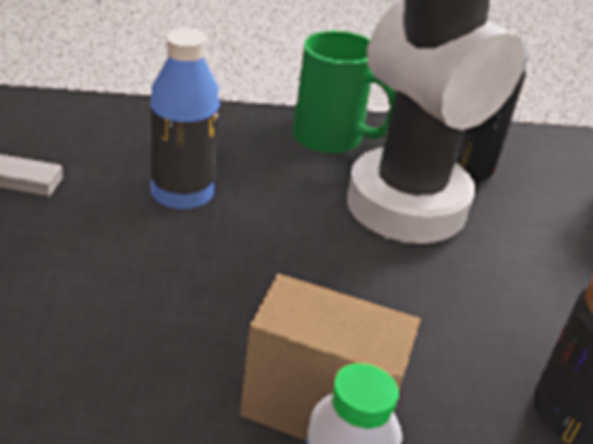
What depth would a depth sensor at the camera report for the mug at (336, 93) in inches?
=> 27.9
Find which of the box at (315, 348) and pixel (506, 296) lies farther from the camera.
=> pixel (506, 296)
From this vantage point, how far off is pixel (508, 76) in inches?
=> 23.3
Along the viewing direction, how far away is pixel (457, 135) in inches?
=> 24.4
